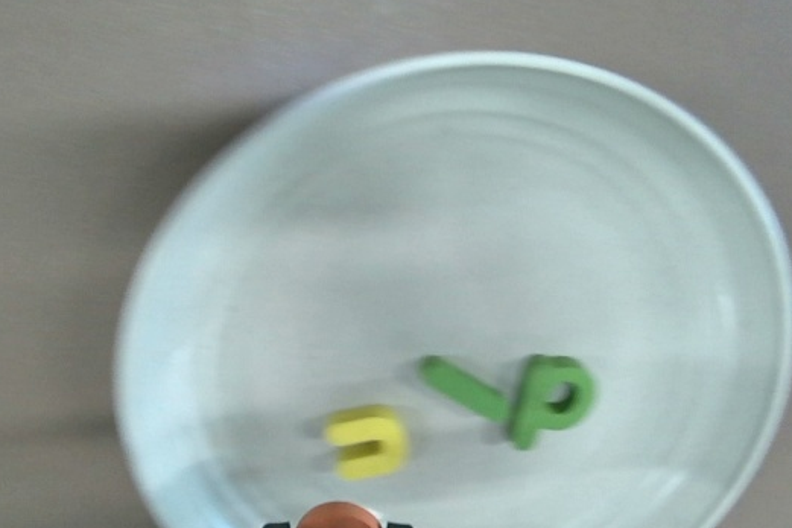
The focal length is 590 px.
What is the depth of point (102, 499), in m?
0.209
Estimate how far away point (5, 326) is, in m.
0.181
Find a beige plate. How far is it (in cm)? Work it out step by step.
Position in the image: (648, 162)
Endpoints: (133, 280), (790, 379)
Apparent size = sqrt((790 - 133)^2 + (379 - 280)^2) = 664 px
Real size: about 19.1 cm
Distance = focal length * real size / apparent size = 590 * 19.1 / 664 = 17.0 cm
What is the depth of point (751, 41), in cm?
16.1
